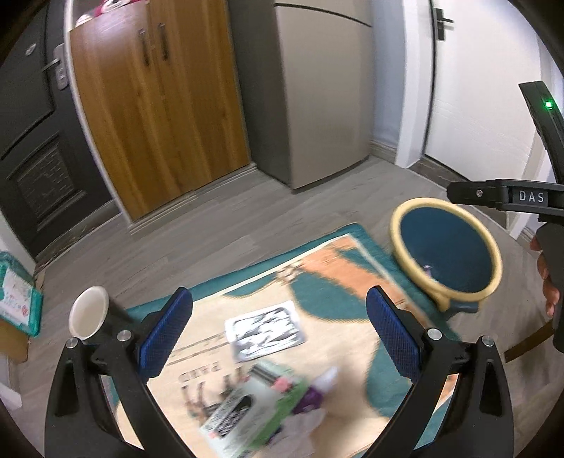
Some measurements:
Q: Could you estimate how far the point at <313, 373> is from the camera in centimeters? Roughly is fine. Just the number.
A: 23
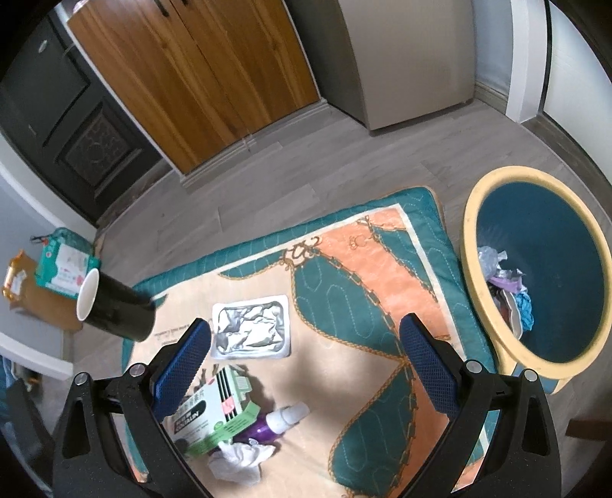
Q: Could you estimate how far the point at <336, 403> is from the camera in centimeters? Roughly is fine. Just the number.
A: 19
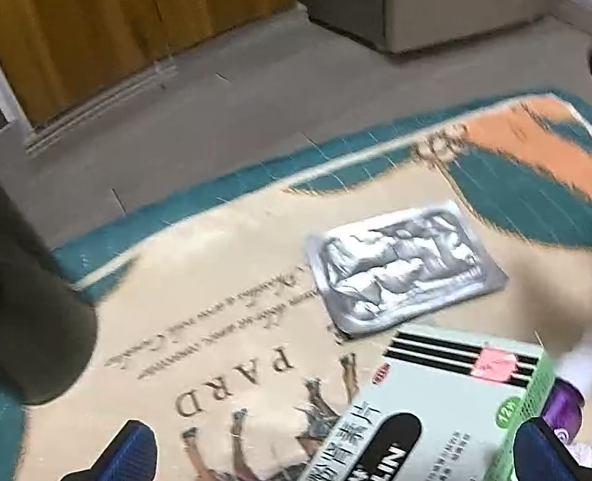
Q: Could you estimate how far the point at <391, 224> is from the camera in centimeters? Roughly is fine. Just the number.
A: 26
